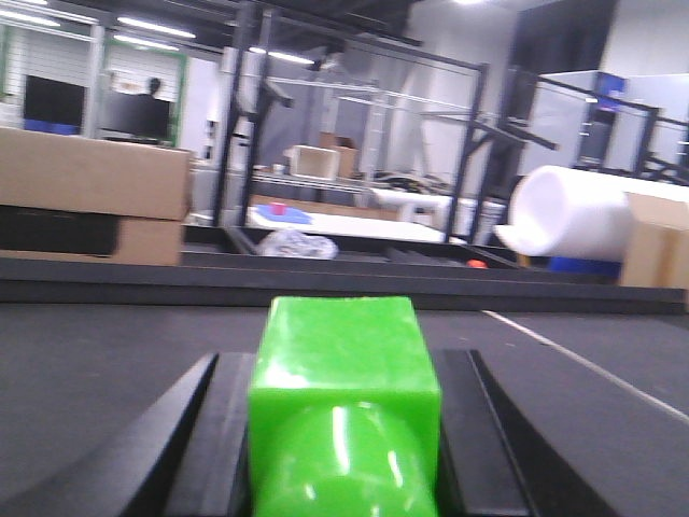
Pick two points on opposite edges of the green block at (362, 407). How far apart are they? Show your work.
Actual span ≈ 3.4 cm
Edge pixels: (249, 407), (439, 407)
Apparent span = 439 - 249 = 190 px
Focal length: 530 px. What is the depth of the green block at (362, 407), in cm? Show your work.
Distance from the camera = focal length × actual span / apparent span = 530 × 3.4 / 190 = 9.5 cm
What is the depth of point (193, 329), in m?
0.96
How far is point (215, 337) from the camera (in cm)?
93.0
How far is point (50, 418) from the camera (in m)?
0.64
